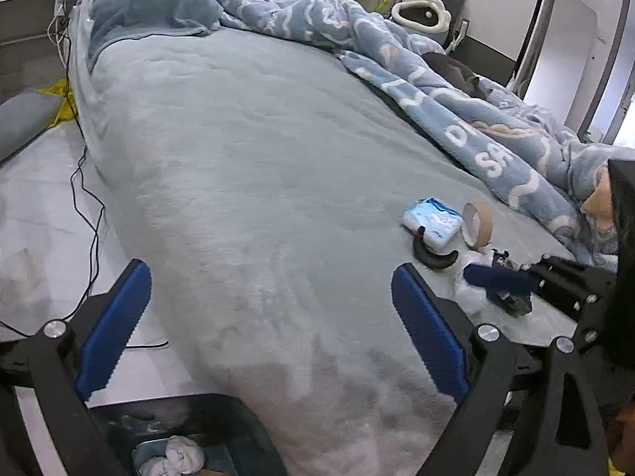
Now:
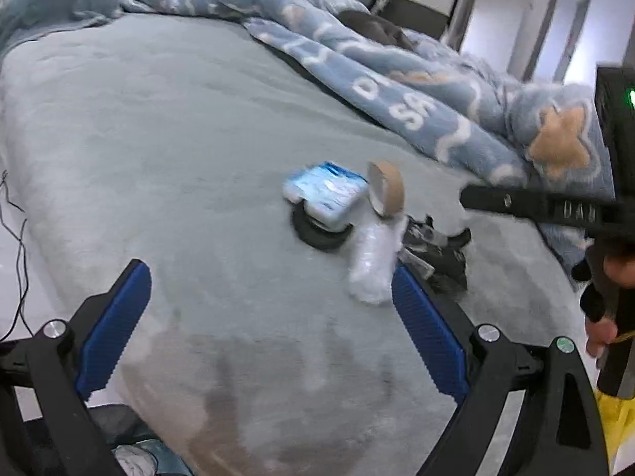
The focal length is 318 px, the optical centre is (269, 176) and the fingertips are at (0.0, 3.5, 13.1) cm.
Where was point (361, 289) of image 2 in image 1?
[464, 301]
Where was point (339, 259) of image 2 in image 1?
[445, 277]
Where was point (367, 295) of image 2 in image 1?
[467, 306]
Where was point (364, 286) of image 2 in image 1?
[466, 299]
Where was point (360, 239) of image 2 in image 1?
[462, 262]
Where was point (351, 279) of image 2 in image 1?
[456, 293]
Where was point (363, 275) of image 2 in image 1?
[464, 291]
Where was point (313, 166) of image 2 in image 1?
[422, 200]
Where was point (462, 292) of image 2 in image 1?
[527, 313]
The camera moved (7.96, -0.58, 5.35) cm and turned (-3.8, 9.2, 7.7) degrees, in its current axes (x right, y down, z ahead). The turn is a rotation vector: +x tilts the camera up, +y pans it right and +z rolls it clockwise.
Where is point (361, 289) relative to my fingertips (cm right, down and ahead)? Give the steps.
In image 1: (464, 301)
Lens distortion: too large to triangulate
Depth by eye: about 20.3 cm
Right of the camera: about 6.4 cm
Down from the camera: about 7.8 cm
From the fingertips = (right, down, depth) - fingertips = (6.4, 7.8, 20.3) - (0.0, 3.5, 13.1) = (6.4, 4.3, 7.2) cm
Would closing now pinch that exact spot? no
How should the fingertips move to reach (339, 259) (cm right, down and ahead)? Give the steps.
In image 1: (445, 277)
Lens distortion: too large to triangulate
Depth by eye: about 23.8 cm
Right of the camera: about 5.5 cm
Down from the camera: about 6.4 cm
From the fingertips = (right, down, depth) - fingertips = (5.5, 6.4, 23.8) - (0.0, 3.5, 13.1) = (5.5, 2.9, 10.7) cm
Would closing now pinch that exact spot? no
